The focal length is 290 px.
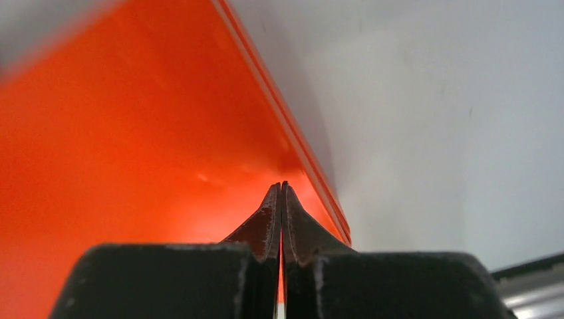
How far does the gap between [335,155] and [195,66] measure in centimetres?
12.7

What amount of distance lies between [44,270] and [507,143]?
1.377 ft

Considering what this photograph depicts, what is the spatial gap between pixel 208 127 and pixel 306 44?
94 mm

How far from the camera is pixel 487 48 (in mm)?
210

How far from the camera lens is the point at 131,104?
0.208 metres

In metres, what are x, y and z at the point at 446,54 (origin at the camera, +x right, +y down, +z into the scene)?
(0.120, -0.078, 0.211)

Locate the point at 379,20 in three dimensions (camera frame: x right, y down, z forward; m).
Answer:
(0.067, -0.099, 0.202)

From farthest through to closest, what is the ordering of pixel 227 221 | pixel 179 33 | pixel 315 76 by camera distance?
pixel 227 221
pixel 315 76
pixel 179 33

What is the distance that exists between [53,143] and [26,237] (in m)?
0.094

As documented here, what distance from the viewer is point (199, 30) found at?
0.637 feet

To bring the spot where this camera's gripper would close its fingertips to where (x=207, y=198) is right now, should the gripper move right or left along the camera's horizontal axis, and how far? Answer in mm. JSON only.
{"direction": "left", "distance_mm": 61}

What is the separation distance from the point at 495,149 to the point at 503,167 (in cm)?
2.0

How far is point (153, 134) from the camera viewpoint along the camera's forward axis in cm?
21.6

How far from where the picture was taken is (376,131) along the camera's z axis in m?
0.231

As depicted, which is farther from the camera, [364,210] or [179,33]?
[364,210]

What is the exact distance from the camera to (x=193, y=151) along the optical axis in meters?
0.219

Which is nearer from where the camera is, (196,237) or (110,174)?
(110,174)

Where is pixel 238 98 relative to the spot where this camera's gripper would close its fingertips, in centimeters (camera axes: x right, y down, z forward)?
(-3.2, -6.1, 5.8)

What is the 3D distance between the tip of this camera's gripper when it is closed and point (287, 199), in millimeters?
29

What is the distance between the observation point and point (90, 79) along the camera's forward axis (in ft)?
0.666

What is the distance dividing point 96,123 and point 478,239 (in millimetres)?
349

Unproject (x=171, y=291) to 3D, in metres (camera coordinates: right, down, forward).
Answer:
(-0.012, 0.014, 0.031)

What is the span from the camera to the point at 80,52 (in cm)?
19.8

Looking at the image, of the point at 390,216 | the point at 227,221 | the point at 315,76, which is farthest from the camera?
the point at 390,216

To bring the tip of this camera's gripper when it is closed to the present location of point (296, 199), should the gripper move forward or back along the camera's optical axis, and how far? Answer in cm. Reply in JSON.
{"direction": "back", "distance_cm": 2.9}

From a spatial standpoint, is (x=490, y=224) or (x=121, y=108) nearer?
(x=121, y=108)

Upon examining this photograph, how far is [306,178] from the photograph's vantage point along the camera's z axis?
9.02 inches
